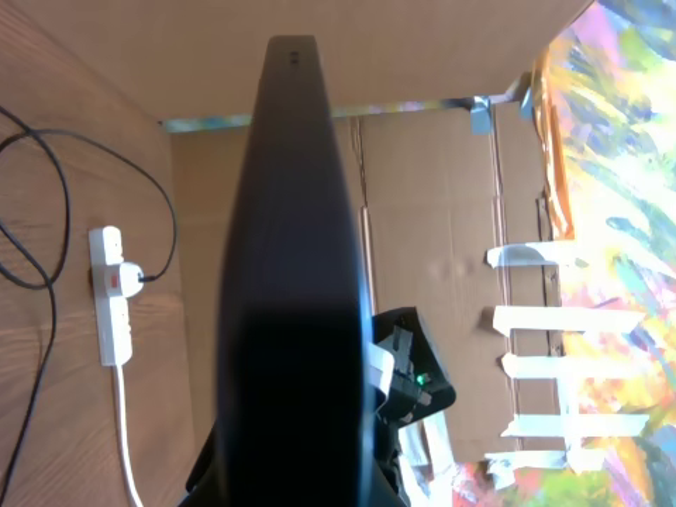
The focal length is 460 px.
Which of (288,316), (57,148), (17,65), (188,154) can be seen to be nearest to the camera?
(288,316)

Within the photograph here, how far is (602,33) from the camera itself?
1093 mm

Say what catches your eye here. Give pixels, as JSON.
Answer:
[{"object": "phone", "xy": [289, 241]}]

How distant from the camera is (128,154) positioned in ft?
2.661

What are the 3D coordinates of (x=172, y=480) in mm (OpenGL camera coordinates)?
(-331, -453, -884)

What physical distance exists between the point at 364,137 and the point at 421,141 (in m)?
0.133

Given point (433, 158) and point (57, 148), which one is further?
point (433, 158)

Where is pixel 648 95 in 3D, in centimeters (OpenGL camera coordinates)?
(70.6, 36.2, -109.5)

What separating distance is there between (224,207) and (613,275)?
912 mm

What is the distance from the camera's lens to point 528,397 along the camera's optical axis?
1.090 m

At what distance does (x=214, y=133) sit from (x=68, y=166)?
0.492 metres

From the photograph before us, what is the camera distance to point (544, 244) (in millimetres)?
1082

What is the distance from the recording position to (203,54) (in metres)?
0.708

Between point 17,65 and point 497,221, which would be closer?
point 17,65

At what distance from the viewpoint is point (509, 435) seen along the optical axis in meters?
1.089

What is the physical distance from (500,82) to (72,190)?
0.840m

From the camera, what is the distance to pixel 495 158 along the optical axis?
1081 mm

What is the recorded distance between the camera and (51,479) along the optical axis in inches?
20.04
